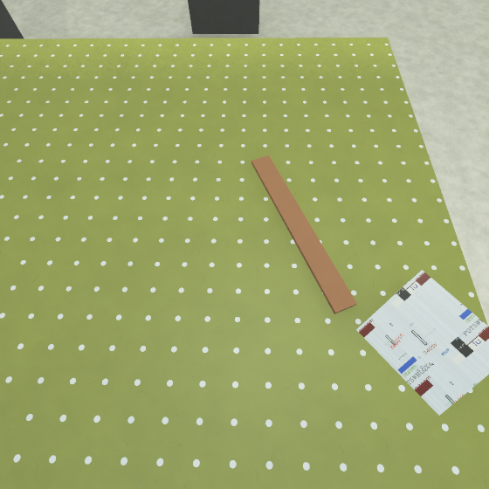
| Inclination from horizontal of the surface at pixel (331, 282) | 0 degrees |
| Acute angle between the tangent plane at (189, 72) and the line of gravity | 90 degrees |
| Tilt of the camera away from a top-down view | 29 degrees |
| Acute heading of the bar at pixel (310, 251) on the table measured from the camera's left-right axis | 68 degrees |
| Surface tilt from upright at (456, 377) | 65 degrees |
